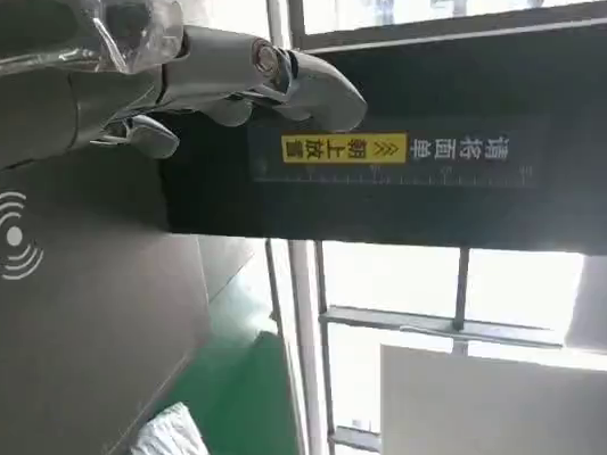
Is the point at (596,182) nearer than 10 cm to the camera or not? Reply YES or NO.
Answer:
NO.
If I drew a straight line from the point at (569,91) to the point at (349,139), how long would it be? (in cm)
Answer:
14.3 cm.
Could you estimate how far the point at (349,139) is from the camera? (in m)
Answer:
0.384 m.
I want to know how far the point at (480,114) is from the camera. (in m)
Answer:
0.346 m.
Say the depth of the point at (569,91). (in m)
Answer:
0.324 m.
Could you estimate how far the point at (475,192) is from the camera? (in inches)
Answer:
14.4 in.
